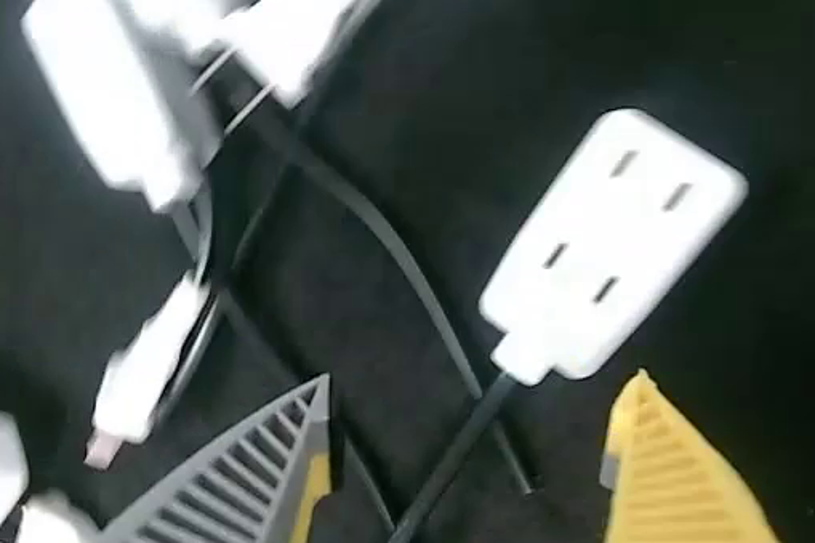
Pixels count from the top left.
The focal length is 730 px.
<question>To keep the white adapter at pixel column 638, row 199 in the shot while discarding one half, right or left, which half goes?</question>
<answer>left</answer>
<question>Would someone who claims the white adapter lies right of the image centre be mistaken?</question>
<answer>no</answer>
